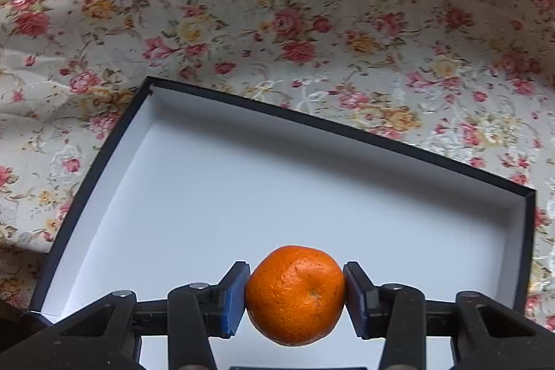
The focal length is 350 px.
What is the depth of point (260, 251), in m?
0.24
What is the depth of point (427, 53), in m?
0.30
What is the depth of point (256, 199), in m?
0.25
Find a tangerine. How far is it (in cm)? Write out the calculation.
Pixel: (296, 288)
Endpoints: (273, 340), (318, 250)
Apparent size = sqrt((318 - 273)^2 + (340 - 250)^2) = 101 px
Real size: about 3.6 cm
Depth = focal length * real size / apparent size = 350 * 3.6 / 101 = 12.5 cm
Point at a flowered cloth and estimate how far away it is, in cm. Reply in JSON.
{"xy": [493, 26], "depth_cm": 28.6}
